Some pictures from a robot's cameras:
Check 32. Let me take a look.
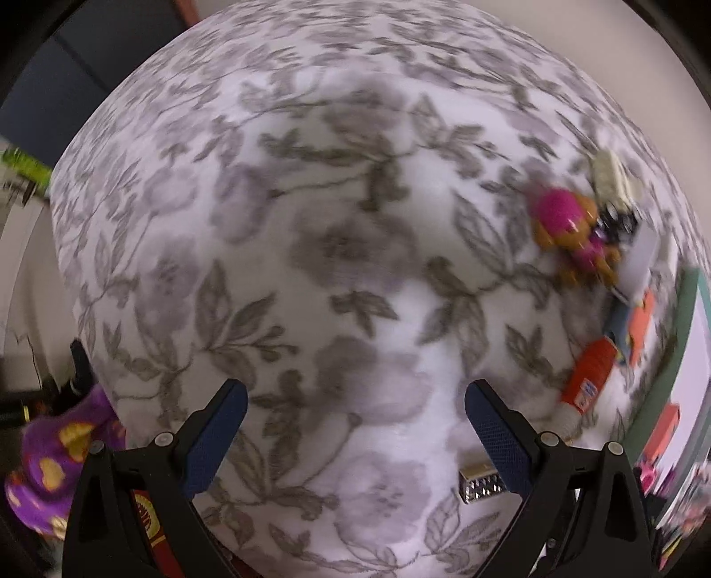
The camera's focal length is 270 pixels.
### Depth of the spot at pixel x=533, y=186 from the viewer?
15.3 cm

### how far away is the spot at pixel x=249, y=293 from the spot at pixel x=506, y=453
14.9 cm

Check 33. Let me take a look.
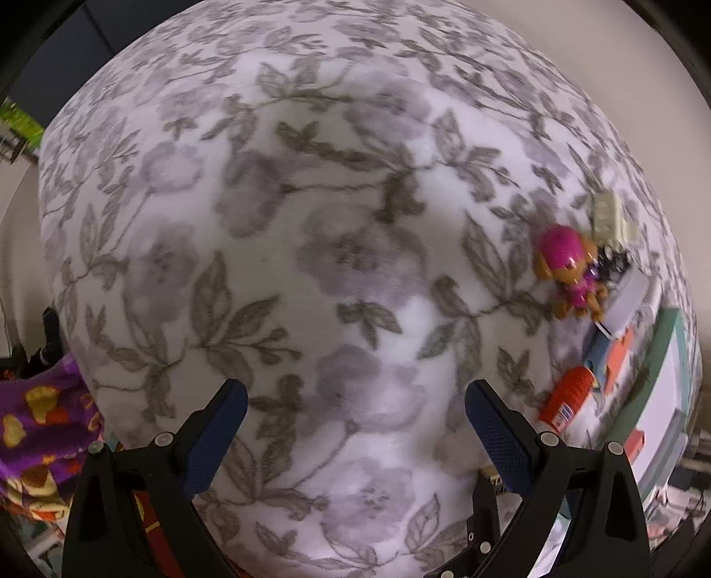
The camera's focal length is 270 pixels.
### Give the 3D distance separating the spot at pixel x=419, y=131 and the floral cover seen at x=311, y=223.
10.5 cm

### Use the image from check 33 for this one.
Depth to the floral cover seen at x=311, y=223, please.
15.1 cm

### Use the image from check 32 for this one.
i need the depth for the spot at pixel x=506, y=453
7.1 cm

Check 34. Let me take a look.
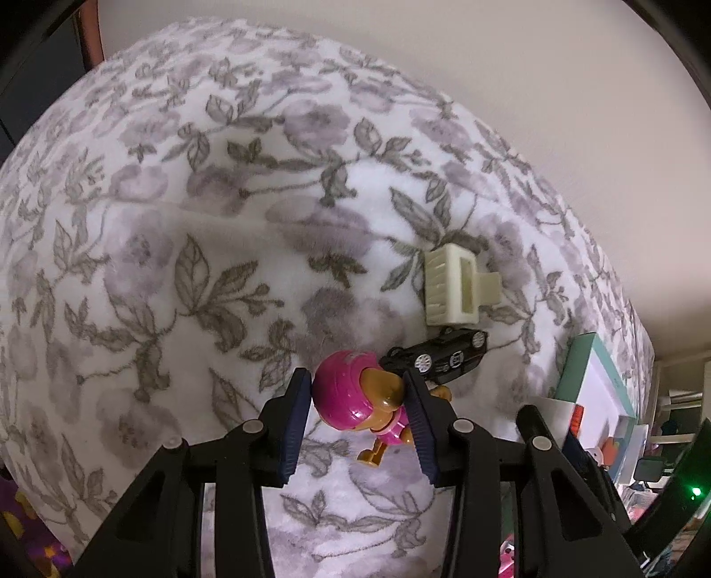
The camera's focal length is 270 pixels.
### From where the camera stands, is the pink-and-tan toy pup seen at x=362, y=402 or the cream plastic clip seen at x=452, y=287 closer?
the pink-and-tan toy pup

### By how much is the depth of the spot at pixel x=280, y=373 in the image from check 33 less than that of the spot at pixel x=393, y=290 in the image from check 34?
4.2 cm

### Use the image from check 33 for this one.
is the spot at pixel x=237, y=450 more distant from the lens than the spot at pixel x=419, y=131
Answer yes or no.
no

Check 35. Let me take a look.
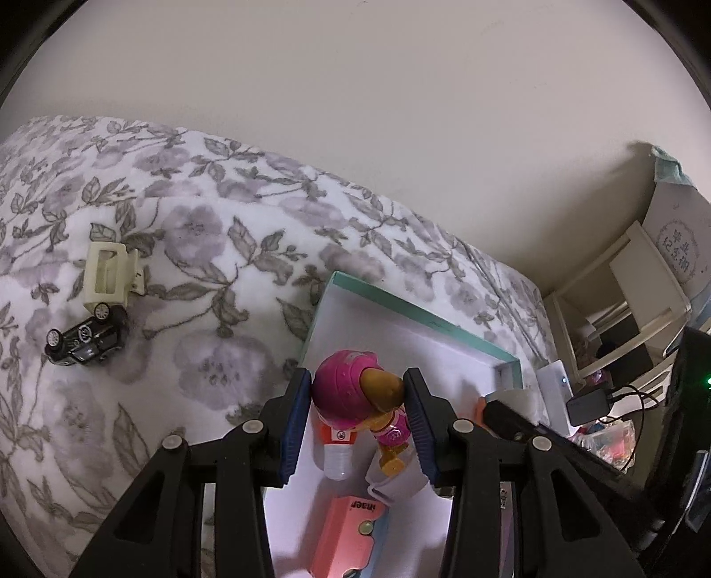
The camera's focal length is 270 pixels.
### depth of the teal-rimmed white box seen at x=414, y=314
23.9 cm

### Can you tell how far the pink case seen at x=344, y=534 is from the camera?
12.1 cm

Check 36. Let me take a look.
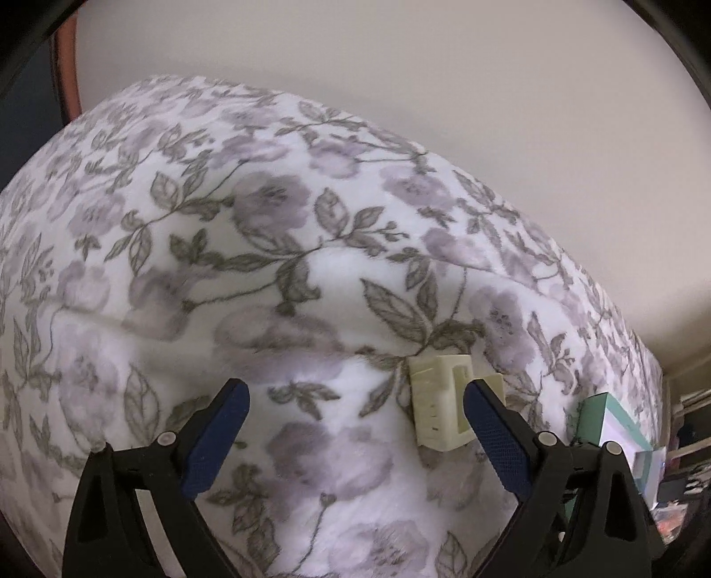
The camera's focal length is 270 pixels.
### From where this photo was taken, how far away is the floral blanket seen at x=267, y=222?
18.3 cm

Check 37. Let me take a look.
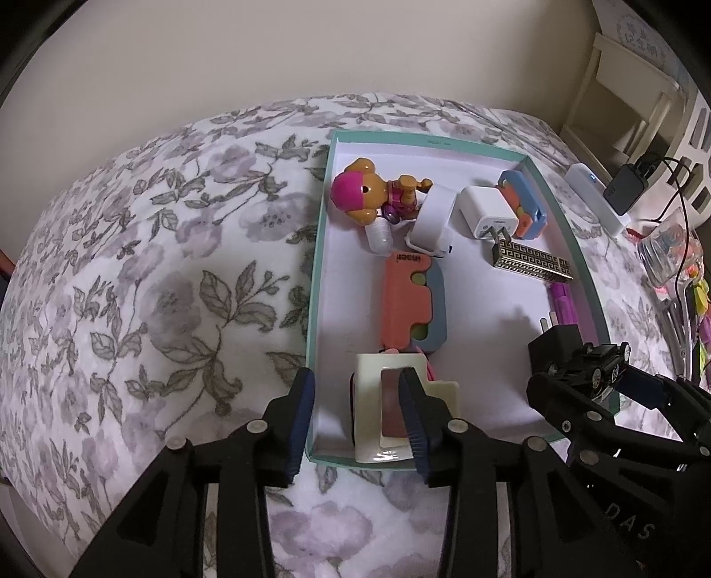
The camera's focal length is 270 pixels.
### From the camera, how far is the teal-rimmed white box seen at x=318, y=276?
17.4 cm

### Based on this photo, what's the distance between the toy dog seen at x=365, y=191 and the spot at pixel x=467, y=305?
11.1 cm

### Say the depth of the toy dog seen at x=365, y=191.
17.9 cm

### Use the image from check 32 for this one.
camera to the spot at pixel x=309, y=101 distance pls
17.0 cm

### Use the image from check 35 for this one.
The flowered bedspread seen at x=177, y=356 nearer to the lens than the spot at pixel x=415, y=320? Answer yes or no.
yes

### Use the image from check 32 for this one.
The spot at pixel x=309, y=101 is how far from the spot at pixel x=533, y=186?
18.2 cm

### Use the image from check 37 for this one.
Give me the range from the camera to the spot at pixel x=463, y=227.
22.3 cm

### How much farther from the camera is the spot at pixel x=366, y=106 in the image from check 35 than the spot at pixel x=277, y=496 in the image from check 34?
15.0 cm

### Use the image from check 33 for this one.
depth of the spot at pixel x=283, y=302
14.7 cm

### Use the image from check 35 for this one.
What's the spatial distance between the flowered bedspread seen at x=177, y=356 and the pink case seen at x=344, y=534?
15.8 cm

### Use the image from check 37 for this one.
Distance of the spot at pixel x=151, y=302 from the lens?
19.8 cm

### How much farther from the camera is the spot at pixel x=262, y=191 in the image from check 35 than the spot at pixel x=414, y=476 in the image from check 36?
13.8 cm

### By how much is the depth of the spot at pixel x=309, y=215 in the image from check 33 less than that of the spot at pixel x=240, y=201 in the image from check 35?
10.1 cm

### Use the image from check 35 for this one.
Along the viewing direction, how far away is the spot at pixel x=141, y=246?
17.8 cm

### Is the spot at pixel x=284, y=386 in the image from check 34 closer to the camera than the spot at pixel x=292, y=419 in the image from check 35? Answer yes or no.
no

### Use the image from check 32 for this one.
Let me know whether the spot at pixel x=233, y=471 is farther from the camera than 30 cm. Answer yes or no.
no

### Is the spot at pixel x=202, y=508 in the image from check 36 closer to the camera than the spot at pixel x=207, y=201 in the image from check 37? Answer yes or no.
yes

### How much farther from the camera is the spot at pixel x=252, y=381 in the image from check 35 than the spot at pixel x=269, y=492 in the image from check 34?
3.8 cm

